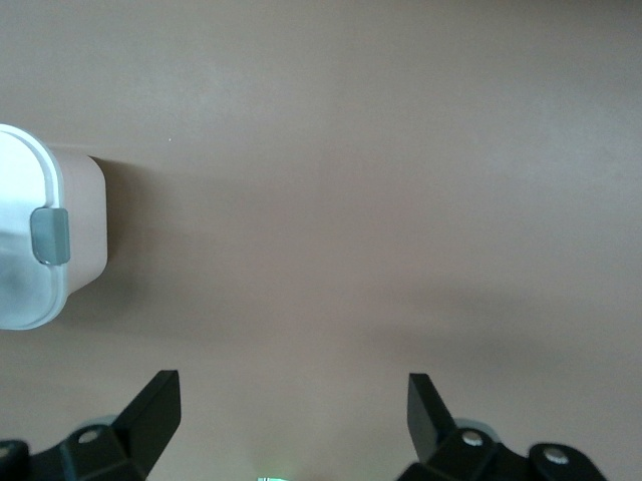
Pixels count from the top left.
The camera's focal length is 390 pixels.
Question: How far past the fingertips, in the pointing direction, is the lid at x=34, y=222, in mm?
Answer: ~270 mm

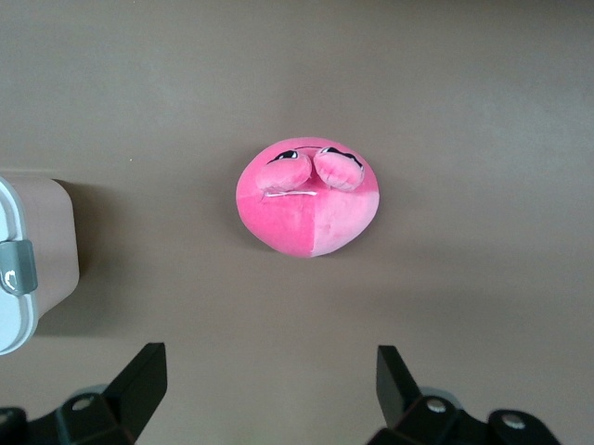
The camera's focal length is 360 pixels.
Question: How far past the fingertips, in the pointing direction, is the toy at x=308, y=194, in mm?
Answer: ~247 mm

